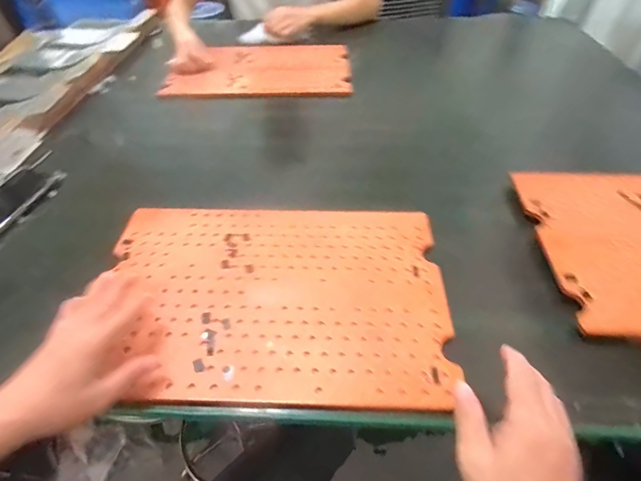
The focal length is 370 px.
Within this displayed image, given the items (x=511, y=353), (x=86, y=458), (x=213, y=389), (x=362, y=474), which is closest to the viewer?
(x=511, y=353)

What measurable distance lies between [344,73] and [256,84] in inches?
8.30

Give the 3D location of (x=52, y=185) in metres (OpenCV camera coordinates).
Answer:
(-0.440, -0.091, 0.608)

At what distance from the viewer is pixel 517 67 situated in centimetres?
219.8

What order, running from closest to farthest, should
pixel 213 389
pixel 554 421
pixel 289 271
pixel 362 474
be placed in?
1. pixel 554 421
2. pixel 213 389
3. pixel 289 271
4. pixel 362 474

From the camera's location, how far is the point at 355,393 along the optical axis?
374 millimetres

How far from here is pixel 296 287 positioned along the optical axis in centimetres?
46.0

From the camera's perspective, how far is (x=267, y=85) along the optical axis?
2.781 feet

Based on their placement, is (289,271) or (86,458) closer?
(289,271)

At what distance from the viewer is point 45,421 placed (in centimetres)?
31.2

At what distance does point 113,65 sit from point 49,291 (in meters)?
0.737

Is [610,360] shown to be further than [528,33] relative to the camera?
No

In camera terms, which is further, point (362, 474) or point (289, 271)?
point (362, 474)

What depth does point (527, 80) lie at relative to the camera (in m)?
2.156

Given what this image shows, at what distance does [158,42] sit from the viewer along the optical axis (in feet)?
3.910

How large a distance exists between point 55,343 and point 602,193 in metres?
0.714

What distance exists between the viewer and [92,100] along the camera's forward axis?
85.4cm

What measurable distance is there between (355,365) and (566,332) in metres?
0.254

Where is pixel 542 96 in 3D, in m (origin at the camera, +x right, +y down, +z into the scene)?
(1.258, -0.816, 2.104)

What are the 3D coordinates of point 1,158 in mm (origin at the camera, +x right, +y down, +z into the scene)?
(-552, -142, 642)

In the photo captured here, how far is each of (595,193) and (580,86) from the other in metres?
1.716

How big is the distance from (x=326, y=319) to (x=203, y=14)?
1.182 metres

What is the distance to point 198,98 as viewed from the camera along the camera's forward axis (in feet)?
2.646
